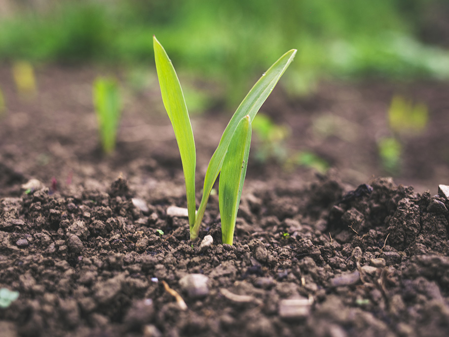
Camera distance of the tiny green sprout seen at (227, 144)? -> Roughly 193 millimetres.
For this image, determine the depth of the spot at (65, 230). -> Roughly 209 millimetres.
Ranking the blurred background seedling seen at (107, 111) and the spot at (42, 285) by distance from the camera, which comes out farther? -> The blurred background seedling seen at (107, 111).
